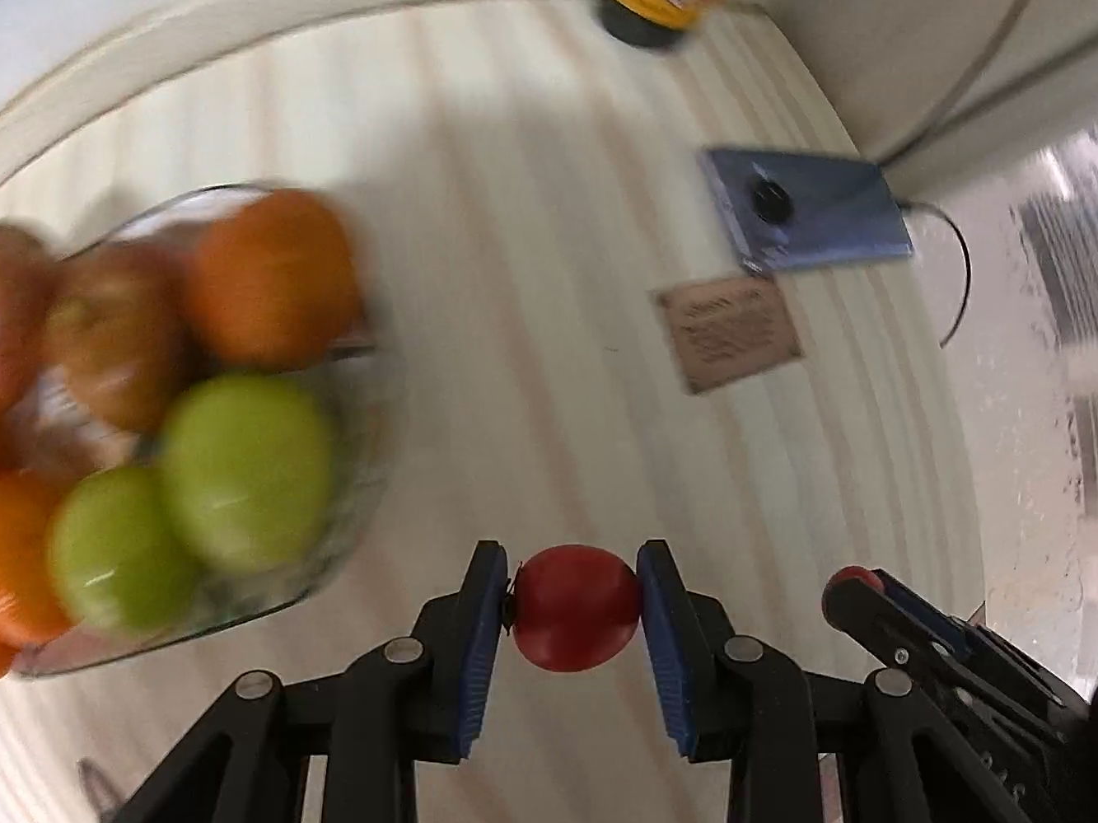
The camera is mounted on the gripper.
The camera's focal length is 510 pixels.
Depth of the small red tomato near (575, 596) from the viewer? I'd estimate 103 mm.
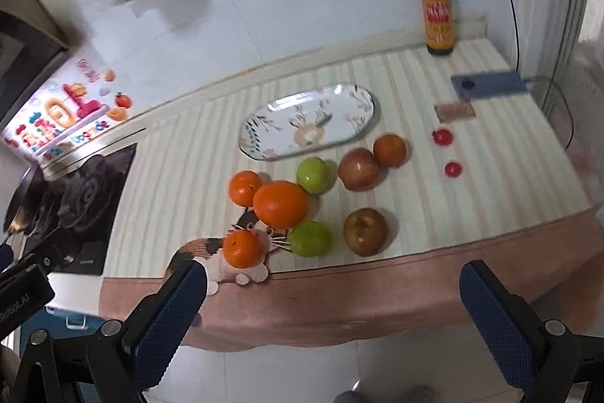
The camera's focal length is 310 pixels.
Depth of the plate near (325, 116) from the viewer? I'd estimate 598 mm.
